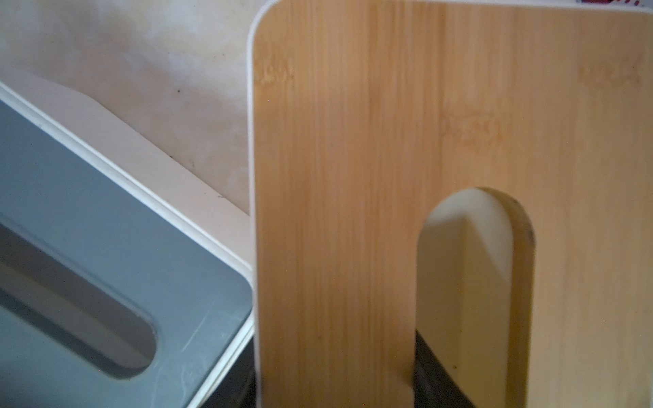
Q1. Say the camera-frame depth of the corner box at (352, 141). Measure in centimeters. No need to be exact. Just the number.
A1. 7

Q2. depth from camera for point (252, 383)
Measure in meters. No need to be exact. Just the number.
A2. 0.07

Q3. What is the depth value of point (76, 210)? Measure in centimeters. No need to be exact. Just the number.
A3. 10

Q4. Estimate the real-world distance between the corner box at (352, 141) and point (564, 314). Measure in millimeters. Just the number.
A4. 89

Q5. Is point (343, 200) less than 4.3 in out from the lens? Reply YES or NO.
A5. YES.

